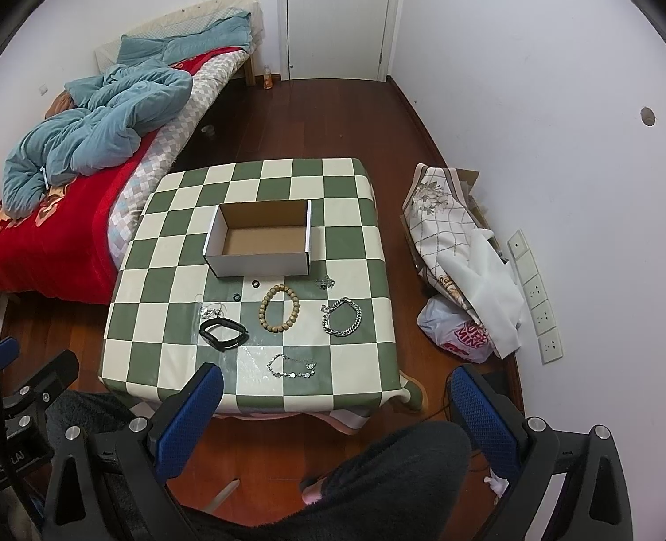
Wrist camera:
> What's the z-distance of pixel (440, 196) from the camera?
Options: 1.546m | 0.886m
0.886m
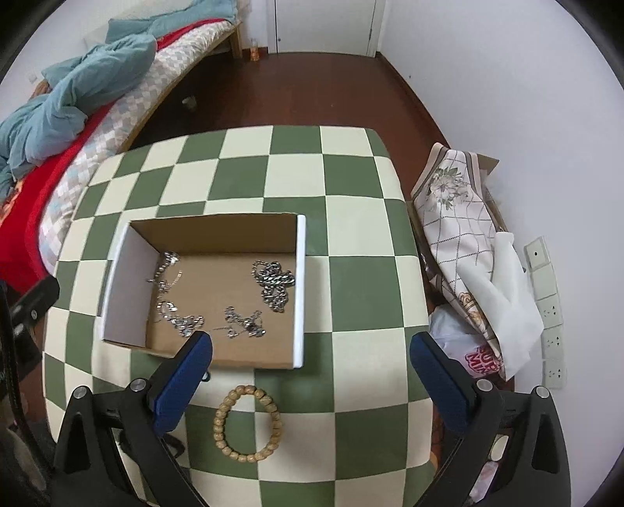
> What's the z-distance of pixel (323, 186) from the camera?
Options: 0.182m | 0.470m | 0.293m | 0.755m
0.293m
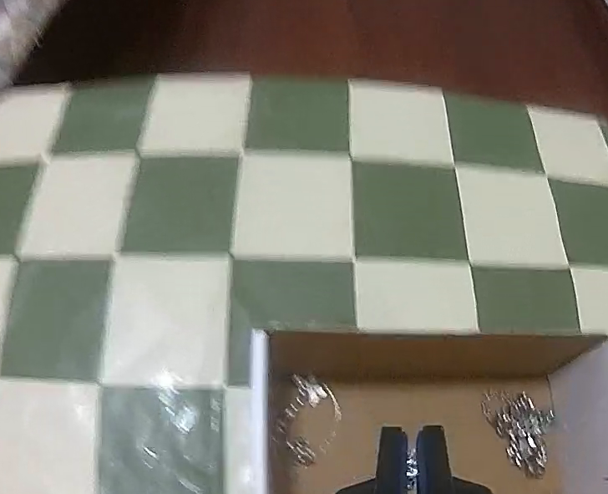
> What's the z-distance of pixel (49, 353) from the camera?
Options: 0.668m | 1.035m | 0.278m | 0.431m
0.278m
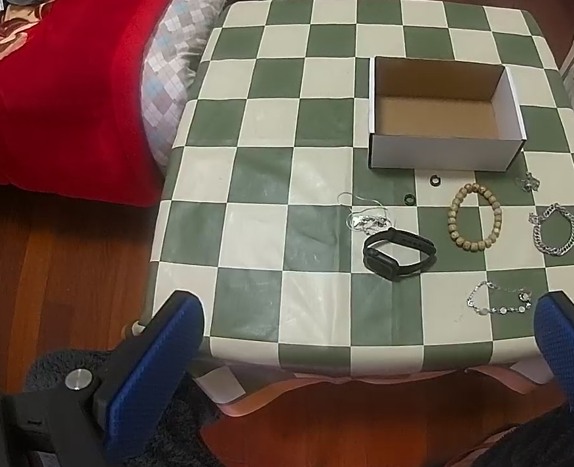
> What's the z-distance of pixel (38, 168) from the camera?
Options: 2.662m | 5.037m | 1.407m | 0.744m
0.744m
